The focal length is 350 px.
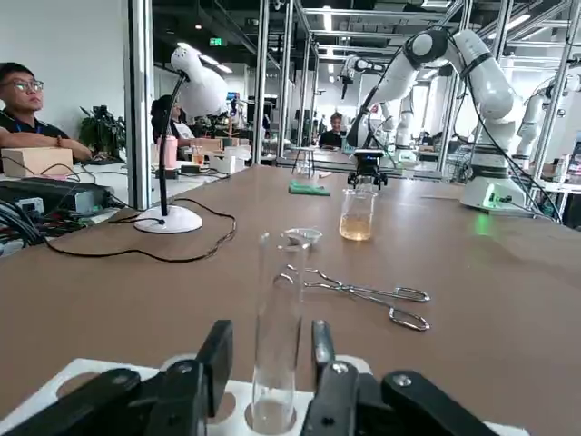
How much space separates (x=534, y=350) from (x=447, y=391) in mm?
152

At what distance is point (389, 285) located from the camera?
53.8 cm

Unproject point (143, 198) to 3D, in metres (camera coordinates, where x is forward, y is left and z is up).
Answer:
(0.851, 0.359, 0.059)

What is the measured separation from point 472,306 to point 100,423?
1.638ft

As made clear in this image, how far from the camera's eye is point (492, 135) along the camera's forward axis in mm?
1151

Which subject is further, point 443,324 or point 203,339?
point 443,324

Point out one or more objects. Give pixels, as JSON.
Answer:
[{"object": "clear glass test tube", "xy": [275, 319]}]

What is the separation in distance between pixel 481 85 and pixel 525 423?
3.572ft

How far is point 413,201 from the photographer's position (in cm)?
126.7

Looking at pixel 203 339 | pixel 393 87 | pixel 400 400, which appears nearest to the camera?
pixel 400 400

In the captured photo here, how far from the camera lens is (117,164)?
169.8 cm

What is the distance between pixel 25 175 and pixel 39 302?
99.2 cm

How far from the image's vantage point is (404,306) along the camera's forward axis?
0.47 metres

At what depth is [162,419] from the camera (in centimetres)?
7.8

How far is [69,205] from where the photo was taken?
749 mm

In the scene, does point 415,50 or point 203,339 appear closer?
point 203,339

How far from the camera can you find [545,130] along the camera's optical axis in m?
2.74

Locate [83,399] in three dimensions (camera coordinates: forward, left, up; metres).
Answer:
(0.093, 0.055, -0.047)
